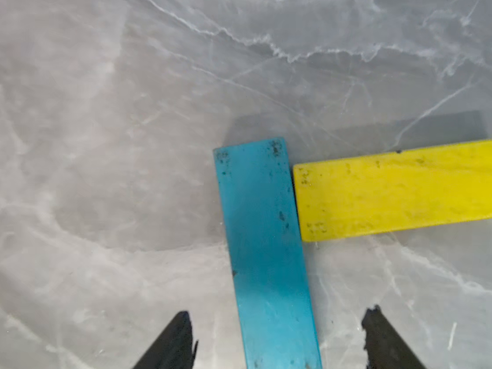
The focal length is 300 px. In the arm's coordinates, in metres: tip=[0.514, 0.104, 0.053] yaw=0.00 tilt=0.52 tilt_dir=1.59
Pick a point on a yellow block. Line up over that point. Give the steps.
Yellow block: at (408, 190)
Spot straight below the gripper: (282, 299)
Offset right in the image ≈ 0.051 m
Offset up in the image ≈ 0.041 m
Image right, in the arm's axes = (cos(yaw), sin(yaw)) = (cos(0.00), sin(0.00)) = (1.000, 0.000)
Image up, in the arm's axes = (-sin(yaw), cos(yaw)) = (0.000, 1.000)
Move = offset right × image right + offset up × image up = 0.051 × (1.000, 0.000) + 0.041 × (0.000, 1.000) = (0.051, 0.041) m
Target = tip + move = (0.514, 0.104) + (0.051, 0.041) = (0.565, 0.145) m
Distance to move = √(0.051² + 0.041²) = 0.065 m
Lined up to begin with (within 0.02 m)? 0.065 ≥ 0.02, so no
